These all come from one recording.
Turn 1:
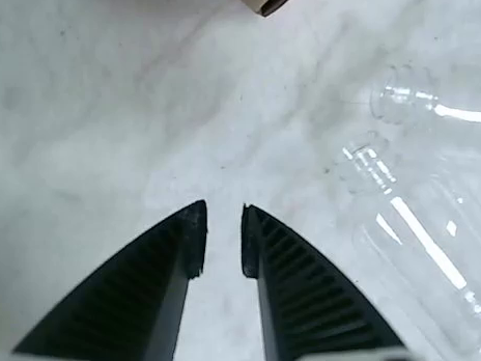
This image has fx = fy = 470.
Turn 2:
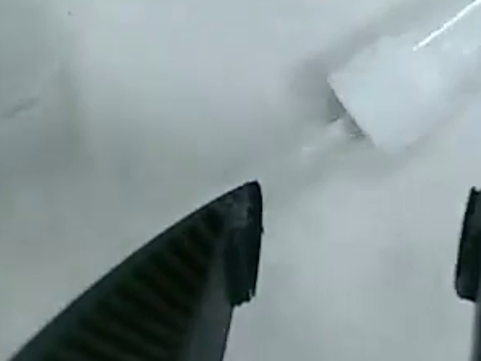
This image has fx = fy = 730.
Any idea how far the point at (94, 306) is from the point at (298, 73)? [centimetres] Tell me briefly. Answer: Best guess: 8.7 cm.
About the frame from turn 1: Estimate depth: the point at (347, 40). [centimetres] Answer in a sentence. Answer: The point at (347, 40) sits about 17.5 cm away.
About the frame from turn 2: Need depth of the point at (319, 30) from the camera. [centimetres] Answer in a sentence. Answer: Its depth is about 16.9 cm.
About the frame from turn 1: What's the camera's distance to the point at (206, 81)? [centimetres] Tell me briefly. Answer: Close to 16.8 cm.
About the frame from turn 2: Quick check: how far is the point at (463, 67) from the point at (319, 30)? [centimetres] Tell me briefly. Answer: About 3.5 cm, straight-line.
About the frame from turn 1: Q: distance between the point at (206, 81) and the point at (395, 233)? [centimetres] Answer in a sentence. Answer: It comes to 9.5 cm.
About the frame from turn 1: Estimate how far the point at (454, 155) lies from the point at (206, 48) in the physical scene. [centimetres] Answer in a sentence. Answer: I get 10.5 cm.
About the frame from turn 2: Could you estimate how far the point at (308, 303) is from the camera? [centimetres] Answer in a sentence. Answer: The camera is 19.9 cm from the point at (308, 303).
